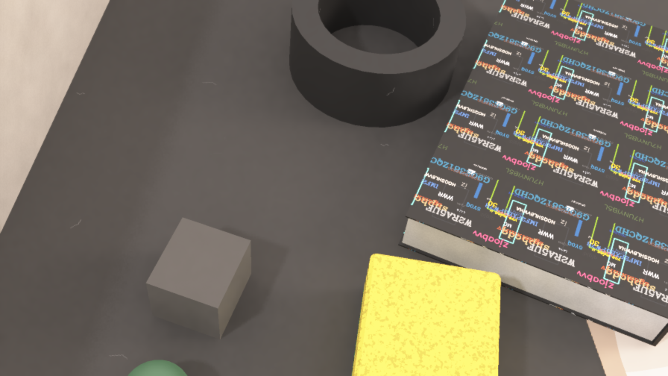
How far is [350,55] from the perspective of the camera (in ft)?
1.62

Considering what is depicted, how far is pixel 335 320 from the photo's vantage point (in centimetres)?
44.6

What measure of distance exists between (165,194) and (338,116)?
0.12 metres

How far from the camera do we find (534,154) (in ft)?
1.59

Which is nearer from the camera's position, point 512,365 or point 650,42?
point 512,365

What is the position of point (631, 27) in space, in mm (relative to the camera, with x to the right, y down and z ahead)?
(196, -105, 556)

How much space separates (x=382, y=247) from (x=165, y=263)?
12.4 cm

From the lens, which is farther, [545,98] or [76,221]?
[545,98]

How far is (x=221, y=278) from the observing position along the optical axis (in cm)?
41.7

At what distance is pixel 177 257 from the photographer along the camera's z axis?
422mm

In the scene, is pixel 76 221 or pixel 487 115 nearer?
pixel 76 221

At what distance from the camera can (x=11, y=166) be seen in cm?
46.2

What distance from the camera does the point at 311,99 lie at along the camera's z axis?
531mm

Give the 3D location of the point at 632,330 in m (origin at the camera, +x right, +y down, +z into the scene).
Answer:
(0.160, 0.076, 0.451)

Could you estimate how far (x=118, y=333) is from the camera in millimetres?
432

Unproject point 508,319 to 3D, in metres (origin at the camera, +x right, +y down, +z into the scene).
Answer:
(0.094, 0.071, 0.454)

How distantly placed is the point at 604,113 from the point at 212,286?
258 mm

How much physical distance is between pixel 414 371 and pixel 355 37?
262 mm

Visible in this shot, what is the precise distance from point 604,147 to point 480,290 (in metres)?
0.14

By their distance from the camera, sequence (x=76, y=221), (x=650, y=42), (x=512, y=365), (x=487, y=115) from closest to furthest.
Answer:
1. (x=512, y=365)
2. (x=76, y=221)
3. (x=487, y=115)
4. (x=650, y=42)

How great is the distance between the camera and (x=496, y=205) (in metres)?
0.46

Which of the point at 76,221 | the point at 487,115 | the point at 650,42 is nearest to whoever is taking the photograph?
the point at 76,221

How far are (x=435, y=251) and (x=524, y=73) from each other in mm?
134
